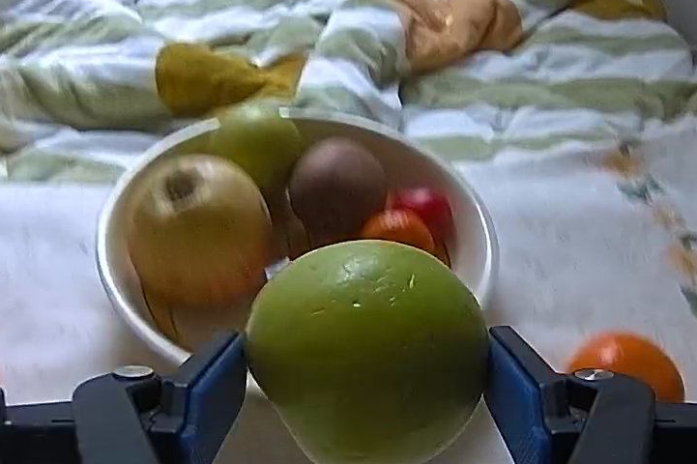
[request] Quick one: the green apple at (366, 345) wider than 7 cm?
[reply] no
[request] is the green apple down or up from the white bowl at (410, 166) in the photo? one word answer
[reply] down
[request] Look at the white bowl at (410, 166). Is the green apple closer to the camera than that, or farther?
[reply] closer
